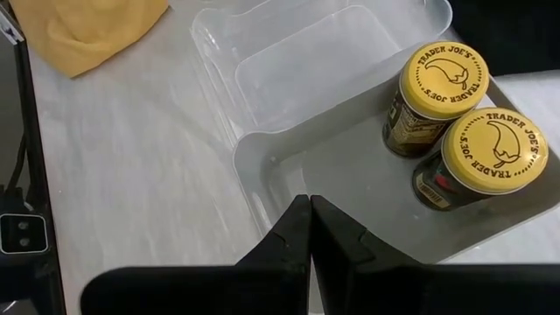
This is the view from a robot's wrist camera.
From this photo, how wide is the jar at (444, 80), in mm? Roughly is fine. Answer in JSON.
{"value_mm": 44}

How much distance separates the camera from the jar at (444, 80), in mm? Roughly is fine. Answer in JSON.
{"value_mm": 171}

